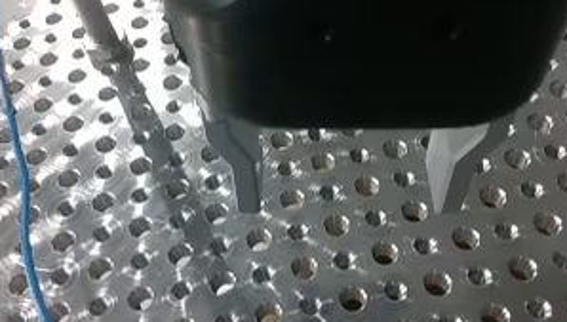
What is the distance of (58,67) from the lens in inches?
10.61

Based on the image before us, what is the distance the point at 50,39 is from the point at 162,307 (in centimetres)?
15.5

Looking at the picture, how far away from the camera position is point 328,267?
0.196 m

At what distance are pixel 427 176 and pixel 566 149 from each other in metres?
0.052

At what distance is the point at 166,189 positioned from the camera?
0.732ft

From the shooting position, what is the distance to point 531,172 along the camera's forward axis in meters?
0.208

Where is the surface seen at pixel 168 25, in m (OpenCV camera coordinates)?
(-0.054, -0.064, 0.278)

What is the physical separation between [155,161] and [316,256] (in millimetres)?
78

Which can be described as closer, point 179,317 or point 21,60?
point 179,317

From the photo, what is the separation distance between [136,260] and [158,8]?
0.135 meters

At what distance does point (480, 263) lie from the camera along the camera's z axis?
0.621 feet

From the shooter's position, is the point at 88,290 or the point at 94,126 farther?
the point at 94,126

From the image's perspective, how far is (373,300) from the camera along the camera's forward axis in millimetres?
187

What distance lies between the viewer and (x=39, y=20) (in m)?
0.291

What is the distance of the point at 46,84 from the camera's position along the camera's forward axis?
0.866ft

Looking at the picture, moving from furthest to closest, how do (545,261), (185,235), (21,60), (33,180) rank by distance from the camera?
(21,60), (33,180), (185,235), (545,261)

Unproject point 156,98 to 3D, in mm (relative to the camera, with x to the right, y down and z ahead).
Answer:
(-54, -27, 252)

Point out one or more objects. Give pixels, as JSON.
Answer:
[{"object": "cable", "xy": [21, 172]}]
